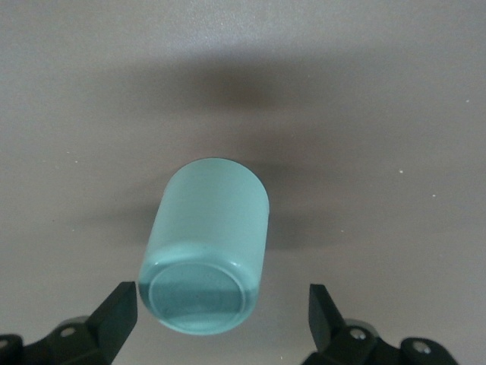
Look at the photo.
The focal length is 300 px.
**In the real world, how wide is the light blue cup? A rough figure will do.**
Probably around 6 cm.

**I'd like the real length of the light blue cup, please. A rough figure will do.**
I'd guess 10 cm.

